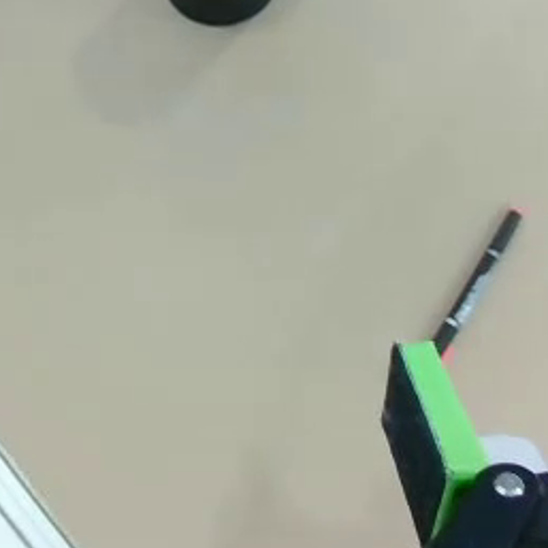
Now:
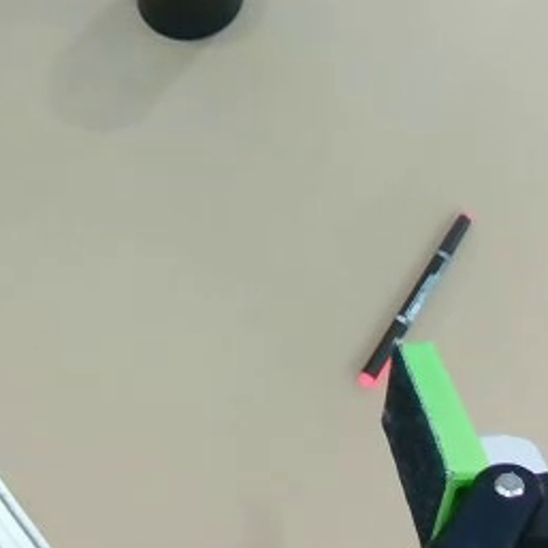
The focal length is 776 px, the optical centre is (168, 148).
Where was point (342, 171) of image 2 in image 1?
[386, 165]
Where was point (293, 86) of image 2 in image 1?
[332, 74]
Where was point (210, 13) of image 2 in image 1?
out of view
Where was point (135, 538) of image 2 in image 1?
out of view
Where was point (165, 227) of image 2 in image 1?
[201, 228]
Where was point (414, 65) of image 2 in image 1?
[458, 49]
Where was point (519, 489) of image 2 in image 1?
on the gripper
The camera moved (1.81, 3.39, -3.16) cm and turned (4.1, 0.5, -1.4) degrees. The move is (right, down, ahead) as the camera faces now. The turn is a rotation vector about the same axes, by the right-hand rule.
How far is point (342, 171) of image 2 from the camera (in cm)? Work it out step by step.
Match in image 1: (386, 165)
Lens distortion: small
With the camera's turn undone = (386, 165) rotated by (-4.1, -0.5, 1.4) degrees = (378, 226)
Parallax in y = 226 - 171 = 55 px
Pixels from centre = 226 - 148 = 78 px
Depth = (focal length * move down - pixels from centre * move ahead) / parallax = (776 * 3.39 - 78 * (-3.16)) / 55 = (2630.64 - (-246.48)) / 55 = 2877.12 / 55 = 52.3 cm
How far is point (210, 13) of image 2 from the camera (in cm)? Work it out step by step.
Match in image 1: out of view, so can't triangulate
Depth ~ 54.6 cm
